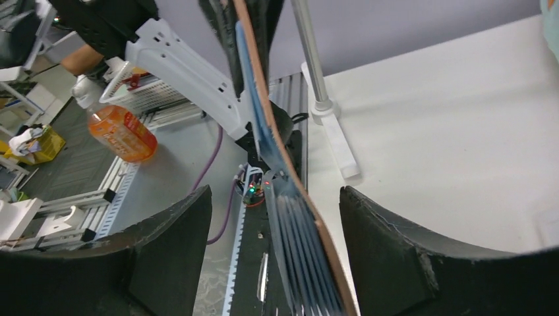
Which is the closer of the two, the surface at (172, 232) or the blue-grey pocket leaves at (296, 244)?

surface at (172, 232)

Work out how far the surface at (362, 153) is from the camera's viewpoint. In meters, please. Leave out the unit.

0.51

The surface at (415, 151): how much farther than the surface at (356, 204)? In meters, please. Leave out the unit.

0.35

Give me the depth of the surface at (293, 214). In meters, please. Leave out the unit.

0.11

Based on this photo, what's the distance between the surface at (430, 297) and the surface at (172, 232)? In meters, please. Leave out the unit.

0.07

